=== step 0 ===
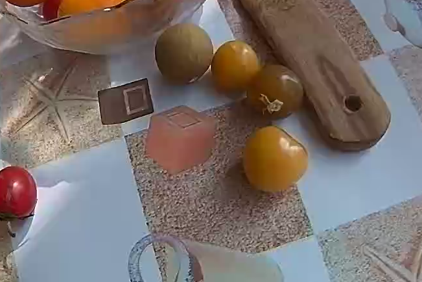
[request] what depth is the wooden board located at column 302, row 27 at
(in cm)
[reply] approximately 16.7 centimeters
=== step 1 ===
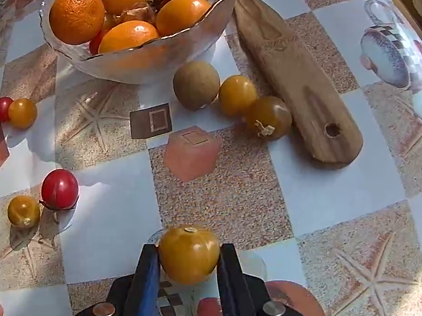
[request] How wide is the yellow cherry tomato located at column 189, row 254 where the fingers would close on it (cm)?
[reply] approximately 2.3 centimeters
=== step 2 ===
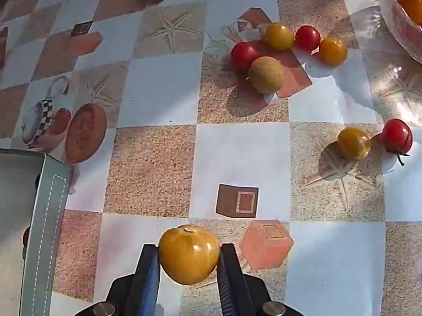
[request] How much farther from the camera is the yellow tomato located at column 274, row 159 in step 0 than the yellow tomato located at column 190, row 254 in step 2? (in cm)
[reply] 3.2 centimeters
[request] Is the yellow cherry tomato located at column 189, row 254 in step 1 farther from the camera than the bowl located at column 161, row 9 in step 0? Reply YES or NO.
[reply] NO
